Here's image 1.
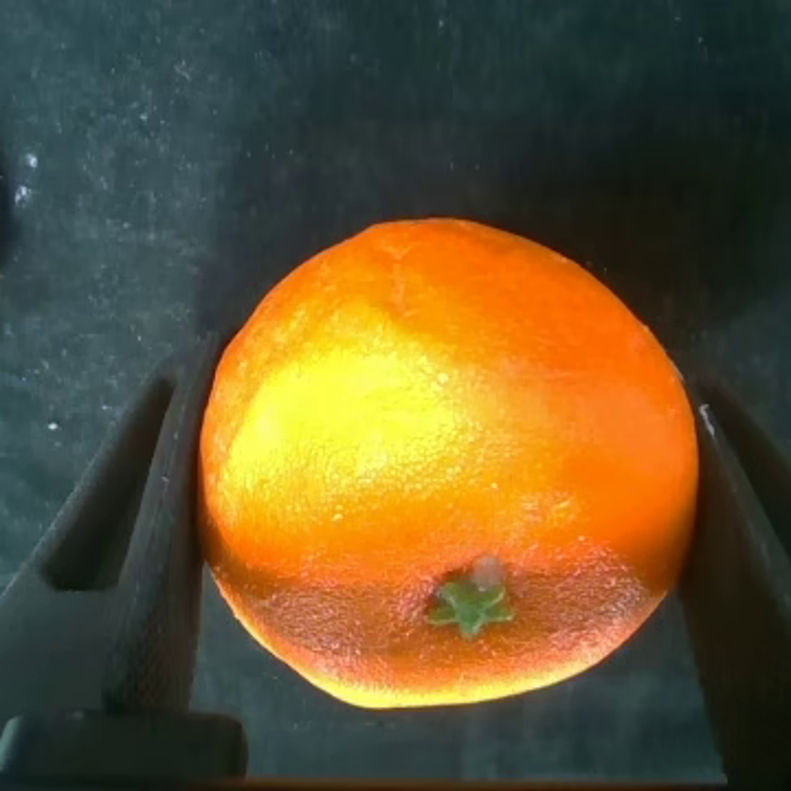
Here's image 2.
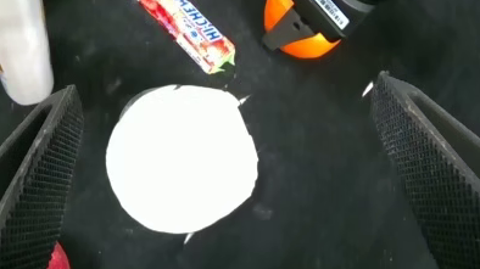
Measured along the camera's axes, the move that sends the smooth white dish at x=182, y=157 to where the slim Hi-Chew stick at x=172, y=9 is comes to 10 mm to the left, 114 mm up and 51 mm forward.
